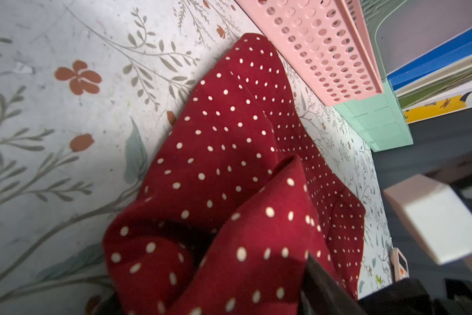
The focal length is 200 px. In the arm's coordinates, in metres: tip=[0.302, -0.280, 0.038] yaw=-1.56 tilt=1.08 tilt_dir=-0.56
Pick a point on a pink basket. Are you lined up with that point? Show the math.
Pink basket: at (300, 4)
Spot straight below the gripper: (192, 256)
Gap right in the picture: about 0.079 m
Gap up in the picture: about 0.214 m
Picture right, in the arm's axes = (cos(yaw), sin(yaw)) = (cos(-1.56), sin(-1.56)) = (0.011, -1.000)
Picture up, in the arm's axes = (-sin(yaw), cos(yaw)) = (1.000, 0.011)
Move = gap right * picture right + gap up * picture up = 0.079 * (0.011, -1.000) + 0.214 * (1.000, 0.011) = (0.215, -0.077) m
Target = tip + move = (0.302, -0.280) + (0.215, -0.077) = (0.517, -0.357) m
Distance to move = sqrt(0.215^2 + (-0.077)^2) = 0.228 m
Lined up (within 0.02 m)? 0.228 >= 0.02, so no
